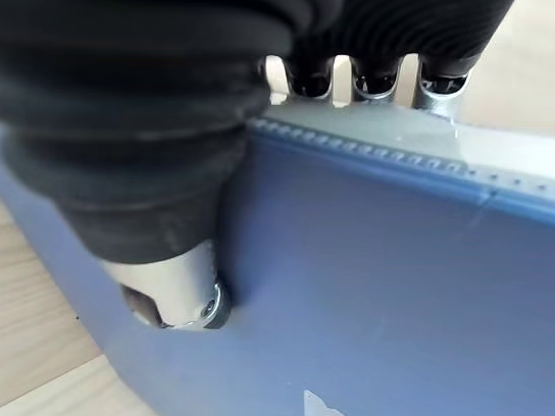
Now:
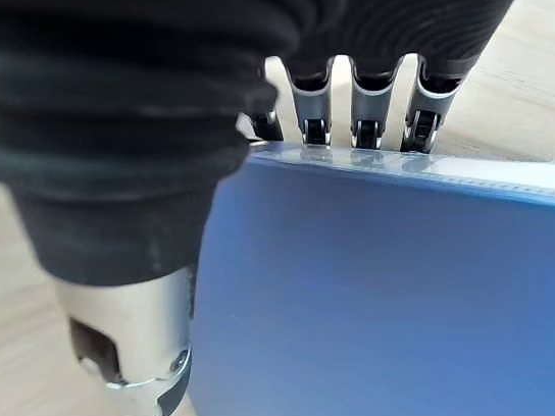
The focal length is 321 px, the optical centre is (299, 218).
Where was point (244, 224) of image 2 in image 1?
hidden
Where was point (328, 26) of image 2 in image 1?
on the gripper
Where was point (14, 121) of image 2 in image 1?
on the gripper
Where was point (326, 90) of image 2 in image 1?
on the gripper
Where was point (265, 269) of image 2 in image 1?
hidden
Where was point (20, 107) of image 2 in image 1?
on the gripper
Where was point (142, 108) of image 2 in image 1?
on the gripper
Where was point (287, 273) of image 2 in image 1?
hidden
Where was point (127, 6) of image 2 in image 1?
on the gripper
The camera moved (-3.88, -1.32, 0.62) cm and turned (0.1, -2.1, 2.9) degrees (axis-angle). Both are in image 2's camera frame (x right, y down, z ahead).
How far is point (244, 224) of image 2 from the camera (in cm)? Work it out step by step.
Same point in image 1: hidden, so can't triangulate
Estimated depth ~ 12.6 cm
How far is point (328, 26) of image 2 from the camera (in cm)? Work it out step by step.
Same point in image 1: it moves with the camera, so can't triangulate
Estimated depth ~ 6.8 cm
